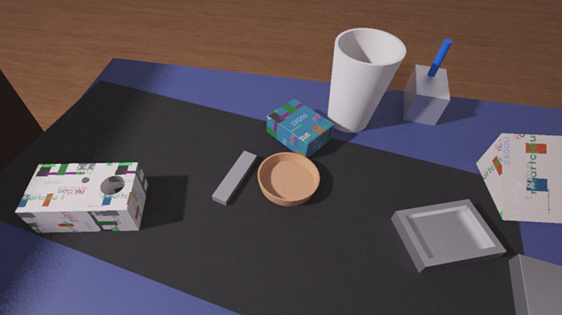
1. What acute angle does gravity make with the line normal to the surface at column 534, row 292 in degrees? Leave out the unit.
0
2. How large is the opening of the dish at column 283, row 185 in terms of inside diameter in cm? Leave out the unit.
6.5
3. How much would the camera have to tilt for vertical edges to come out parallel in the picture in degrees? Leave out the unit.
49
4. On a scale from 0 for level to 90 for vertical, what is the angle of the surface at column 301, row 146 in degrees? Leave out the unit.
90
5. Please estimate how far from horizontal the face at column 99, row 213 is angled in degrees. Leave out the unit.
88
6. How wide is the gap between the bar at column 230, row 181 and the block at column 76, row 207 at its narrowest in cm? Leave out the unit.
7.4
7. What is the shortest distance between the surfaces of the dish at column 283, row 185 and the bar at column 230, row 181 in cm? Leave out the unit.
1.4
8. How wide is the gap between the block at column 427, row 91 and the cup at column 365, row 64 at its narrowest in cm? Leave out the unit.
4.4
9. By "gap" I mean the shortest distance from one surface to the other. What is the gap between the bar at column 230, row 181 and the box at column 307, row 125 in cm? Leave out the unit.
4.2
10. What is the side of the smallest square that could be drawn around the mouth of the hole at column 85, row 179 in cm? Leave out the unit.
0.8
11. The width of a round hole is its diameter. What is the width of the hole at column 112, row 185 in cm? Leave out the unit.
2.4
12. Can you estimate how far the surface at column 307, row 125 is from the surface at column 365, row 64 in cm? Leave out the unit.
9.2
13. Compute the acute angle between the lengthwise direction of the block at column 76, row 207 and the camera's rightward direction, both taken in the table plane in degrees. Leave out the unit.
5
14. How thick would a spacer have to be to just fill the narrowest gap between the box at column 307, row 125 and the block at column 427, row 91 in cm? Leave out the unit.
11.2
